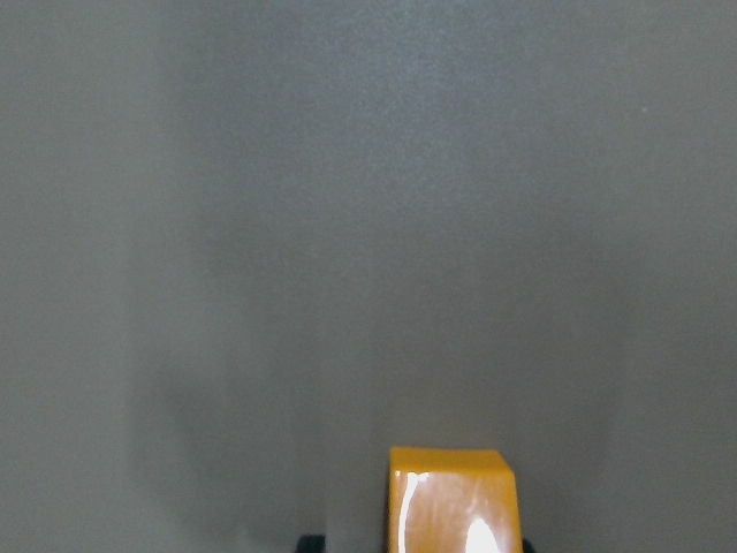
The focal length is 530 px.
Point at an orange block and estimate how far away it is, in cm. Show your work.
Position in the image: (451, 498)
Edges: (389, 500), (516, 500)
Apparent span = 516 − 389 = 127 px
Real span ≈ 3.2 cm
Depth = focal length × real span / apparent span = 530 × 3.2 / 127 = 13.4 cm
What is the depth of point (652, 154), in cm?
15.7
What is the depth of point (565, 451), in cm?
15.5
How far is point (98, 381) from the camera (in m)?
0.16
